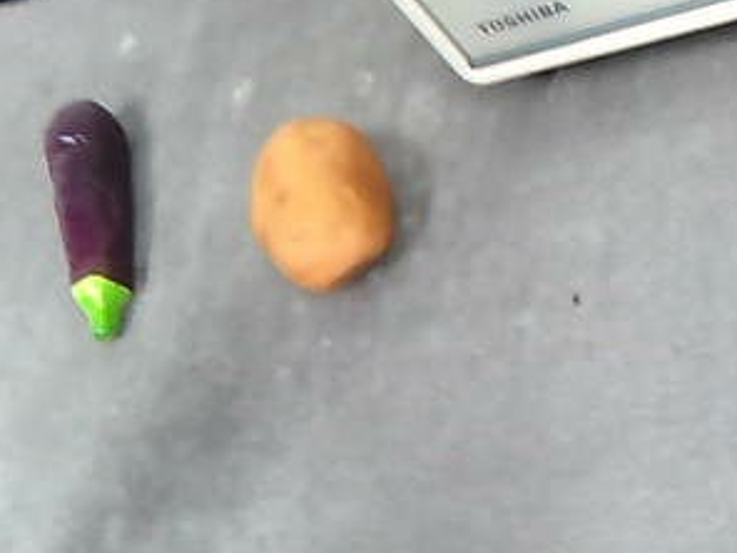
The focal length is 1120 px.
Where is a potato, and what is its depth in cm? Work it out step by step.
Position in the image: (317, 195)
Edge pixels: (281, 126), (356, 275)
Apparent span = sqrt((356 - 281)**2 + (275 - 126)**2) = 167 px
Physical span ~ 7.7 cm
Distance = focal length * physical span / apparent span = 1120 * 7.7 / 167 = 51.6 cm
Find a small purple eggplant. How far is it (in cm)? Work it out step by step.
Position in the image: (85, 145)
Edge pixels: (61, 226), (132, 213)
Apparent span = sqrt((132 - 61)**2 + (226 - 213)**2) = 72 px
Physical span ~ 3.8 cm
Distance = focal length * physical span / apparent span = 1120 * 3.8 / 72 = 59.1 cm
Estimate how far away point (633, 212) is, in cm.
44.7
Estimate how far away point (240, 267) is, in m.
0.57
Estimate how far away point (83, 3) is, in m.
0.77
